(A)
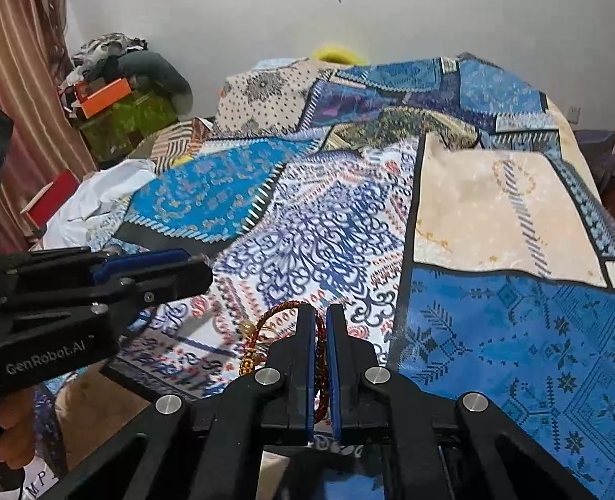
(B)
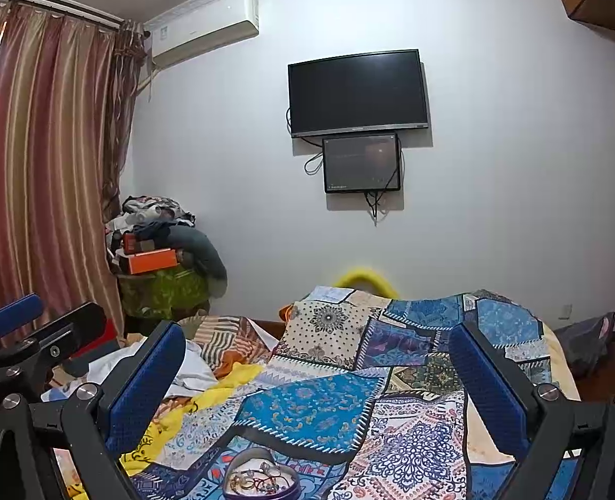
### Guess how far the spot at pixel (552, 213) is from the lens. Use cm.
131 centimeters

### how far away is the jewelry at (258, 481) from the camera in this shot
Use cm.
33 centimeters

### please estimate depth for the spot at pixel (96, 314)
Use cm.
13 centimeters

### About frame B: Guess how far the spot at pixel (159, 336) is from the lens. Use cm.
10 centimeters

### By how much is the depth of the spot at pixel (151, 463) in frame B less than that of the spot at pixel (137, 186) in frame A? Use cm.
45 centimeters

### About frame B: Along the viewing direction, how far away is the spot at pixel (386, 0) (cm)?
137 centimeters

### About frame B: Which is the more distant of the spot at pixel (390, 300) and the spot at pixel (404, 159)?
The spot at pixel (404, 159)

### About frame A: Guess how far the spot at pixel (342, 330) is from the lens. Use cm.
10 centimeters

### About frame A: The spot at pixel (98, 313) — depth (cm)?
9 centimeters

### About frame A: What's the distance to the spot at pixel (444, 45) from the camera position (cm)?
110 centimeters

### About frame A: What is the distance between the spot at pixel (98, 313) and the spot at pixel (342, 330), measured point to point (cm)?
9 centimeters

